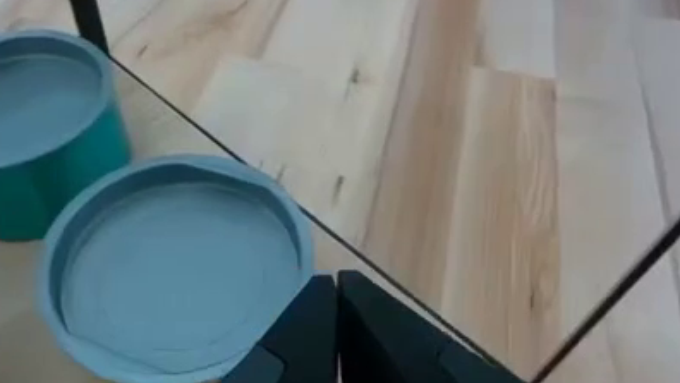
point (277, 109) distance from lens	27.8 centimeters.
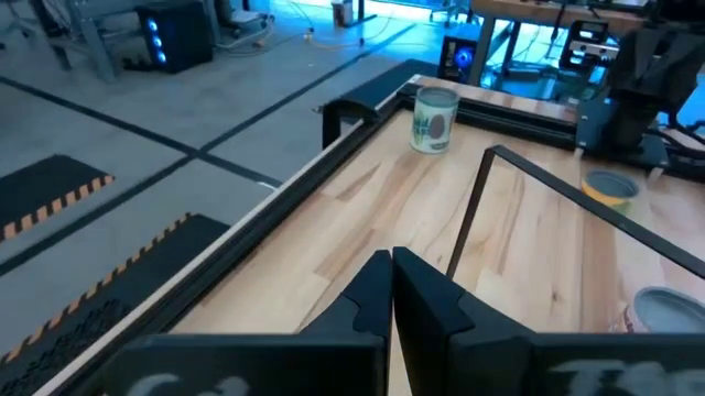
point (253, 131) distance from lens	223.3 centimeters.
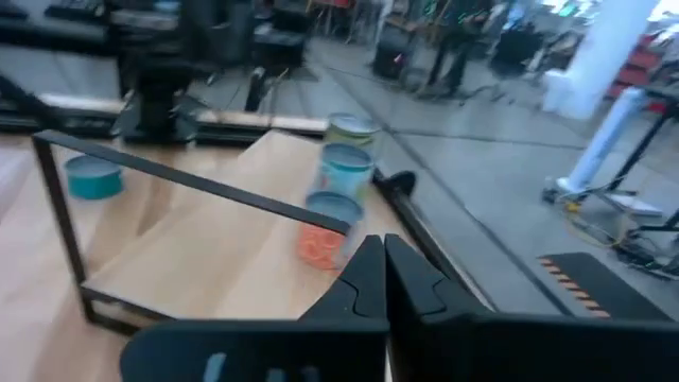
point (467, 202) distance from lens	249.9 centimeters.
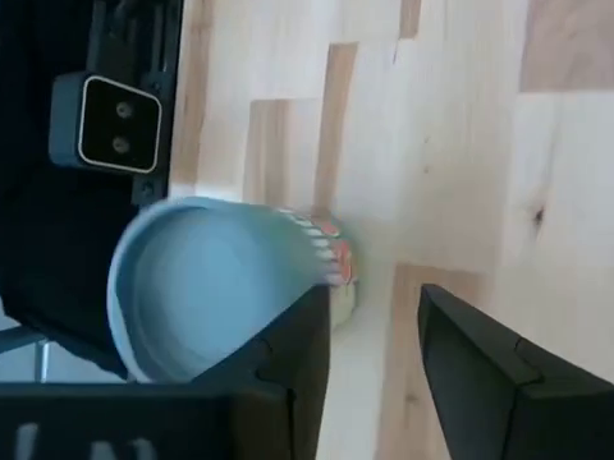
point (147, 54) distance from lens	24.7 centimeters.
